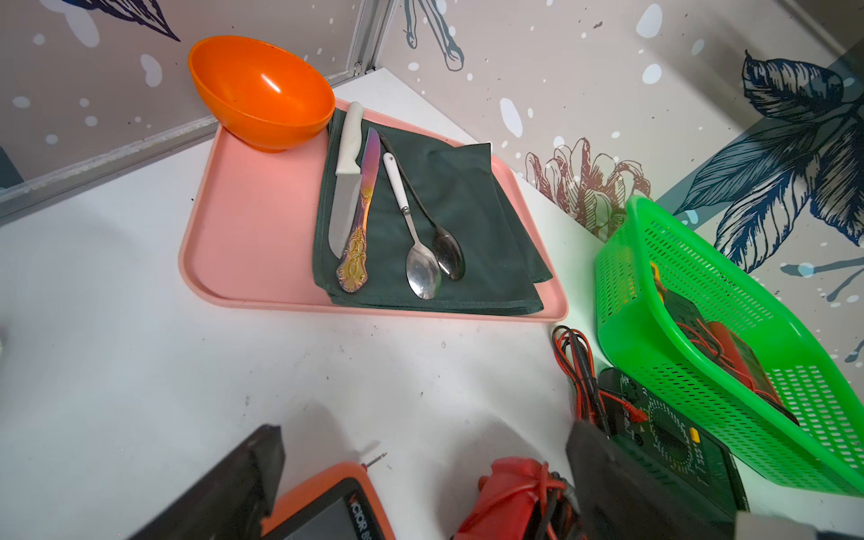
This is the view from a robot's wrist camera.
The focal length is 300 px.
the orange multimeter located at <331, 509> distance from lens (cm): 14.2
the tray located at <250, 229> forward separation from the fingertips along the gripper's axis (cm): 16.7
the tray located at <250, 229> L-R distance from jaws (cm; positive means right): -14.2
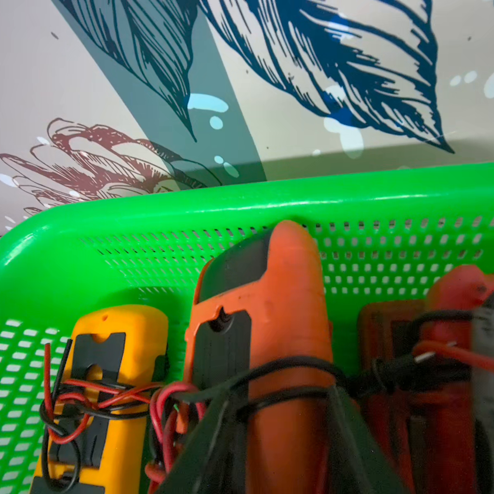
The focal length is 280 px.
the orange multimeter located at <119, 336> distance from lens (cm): 18.5
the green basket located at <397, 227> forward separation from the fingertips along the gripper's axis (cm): 6.3
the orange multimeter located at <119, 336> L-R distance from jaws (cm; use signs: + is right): -10.8
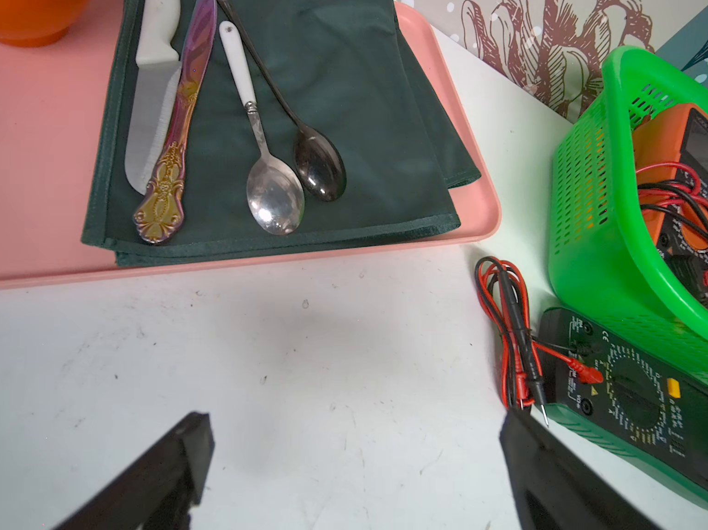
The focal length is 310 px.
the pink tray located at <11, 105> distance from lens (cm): 18.8
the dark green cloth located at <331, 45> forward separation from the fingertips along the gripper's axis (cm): 26.9
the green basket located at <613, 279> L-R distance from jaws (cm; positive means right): 17.8
